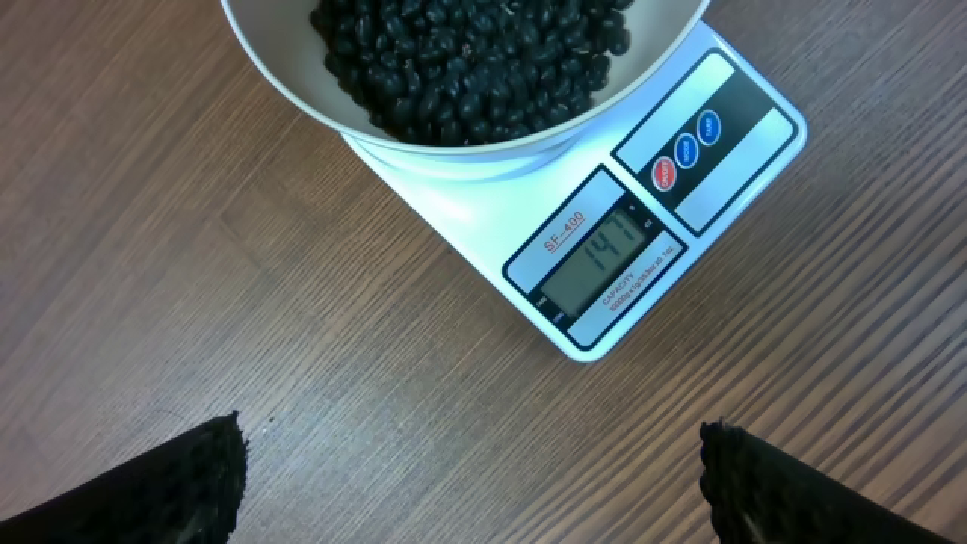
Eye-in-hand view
Input: How about the display, does it exceed 4 centimetres across? Answer yes or no.
Output: no
Input: The display near [612, 244] and the white bowl near [283, 44]: distance?
Output: 15.6 centimetres
Input: Actual length of the display, please.
Output: 5.1 centimetres
